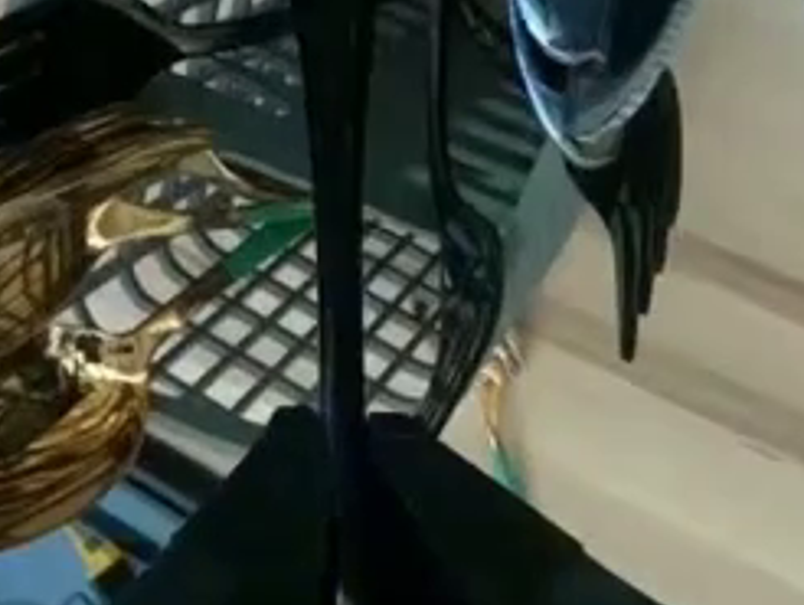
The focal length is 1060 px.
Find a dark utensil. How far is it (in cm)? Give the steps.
Position in the image: (67, 57)
Opposite edges: (9, 14), (58, 121)
Size in pixels = sqrt((58 - 9)^2 + (121 - 14)^2) = 118 px
Real size ≈ 2.1 cm
Depth = focal length * real size / size in pixels = 1060 * 2.1 / 118 = 18.9 cm
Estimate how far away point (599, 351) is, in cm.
34.6
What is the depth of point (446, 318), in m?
0.225
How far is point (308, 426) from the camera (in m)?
0.097
